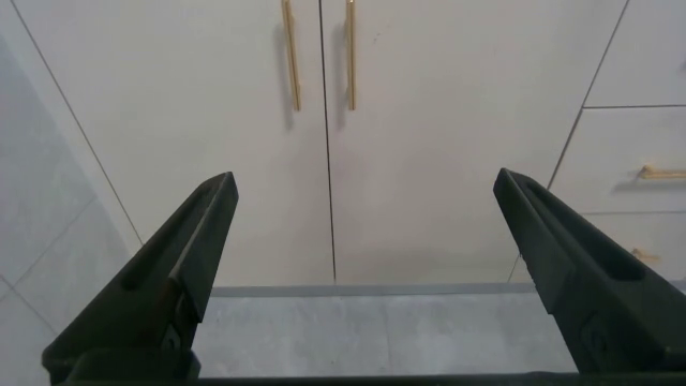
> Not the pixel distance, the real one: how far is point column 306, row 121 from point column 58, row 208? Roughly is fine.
approximately 43 cm
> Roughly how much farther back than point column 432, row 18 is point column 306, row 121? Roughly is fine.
approximately 10 cm
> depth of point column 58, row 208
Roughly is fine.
approximately 58 cm
